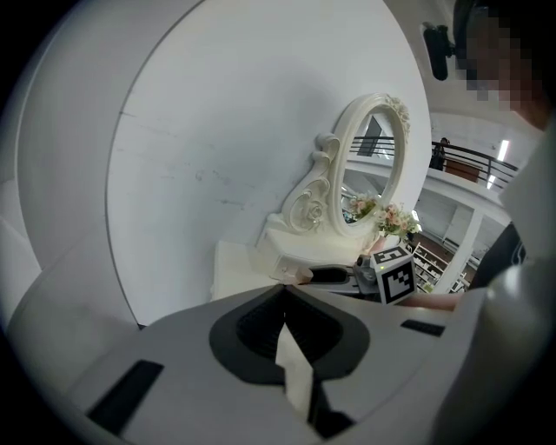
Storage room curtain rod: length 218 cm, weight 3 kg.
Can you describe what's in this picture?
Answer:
A wide-angle view from a gripper shows a white dressing table with an ornate mirror and flowers, a hand-held device with a patterned cube, and part of a person at the right, with a railed upper level behind.
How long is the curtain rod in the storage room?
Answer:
The curtain rod is 218 cm long.
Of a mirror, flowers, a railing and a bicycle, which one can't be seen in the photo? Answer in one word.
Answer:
Bicycle
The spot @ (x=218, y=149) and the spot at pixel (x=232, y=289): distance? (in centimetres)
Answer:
32.3 cm
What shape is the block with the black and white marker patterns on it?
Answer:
The block is shaped like a cube.
